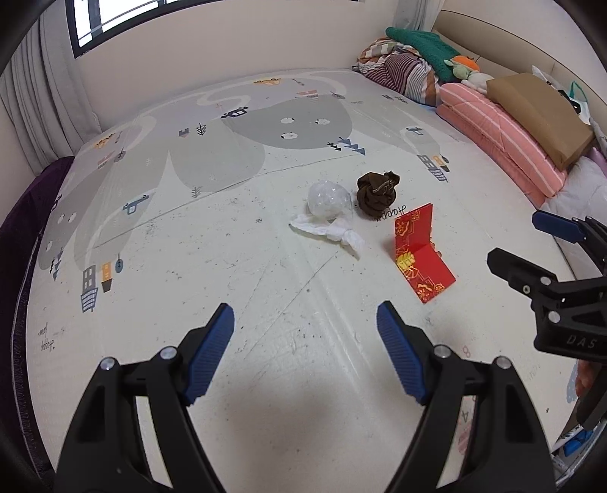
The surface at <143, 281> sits 32.4 cm from the camera.
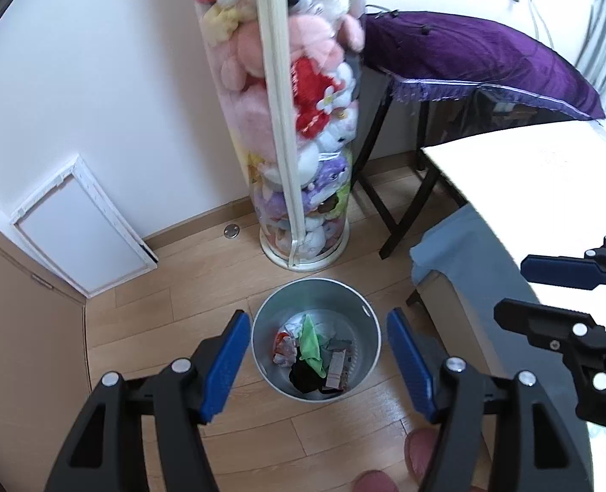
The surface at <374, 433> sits 53.9 cm from the camera.
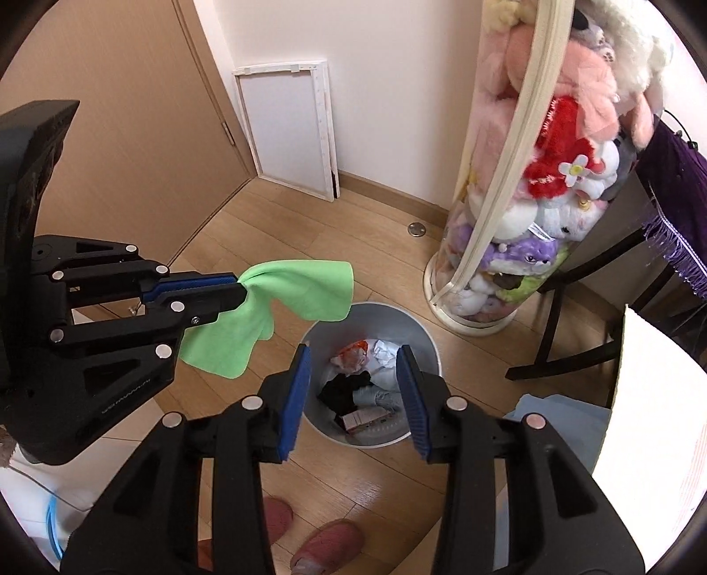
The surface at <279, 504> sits 48.5 cm from the camera.
